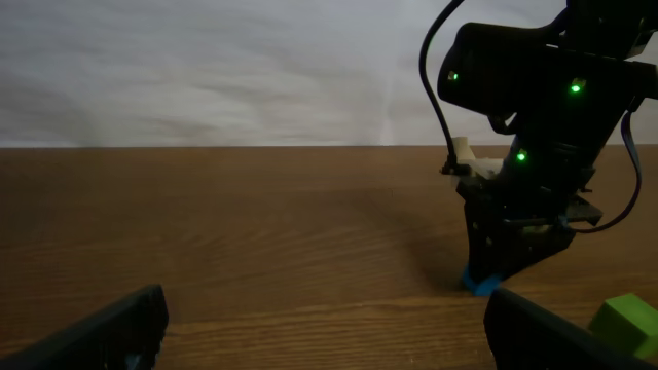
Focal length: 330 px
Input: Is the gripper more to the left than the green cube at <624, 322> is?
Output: Yes.
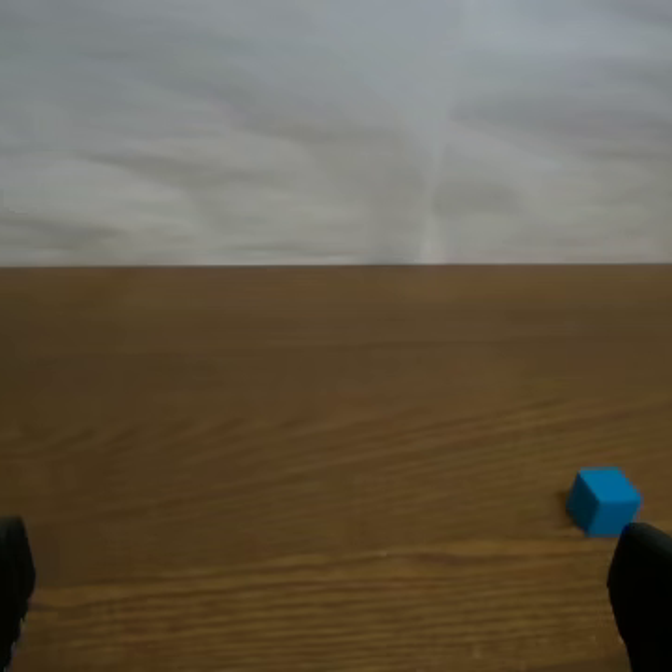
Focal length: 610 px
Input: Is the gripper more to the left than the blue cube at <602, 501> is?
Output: Yes.
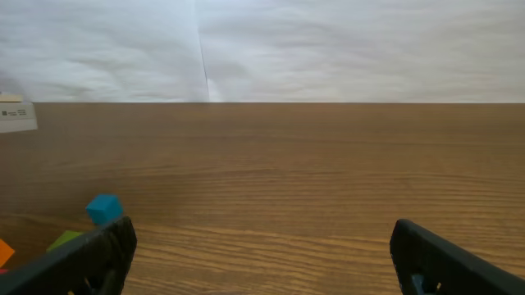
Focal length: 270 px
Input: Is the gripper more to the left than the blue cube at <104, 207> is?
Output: No.
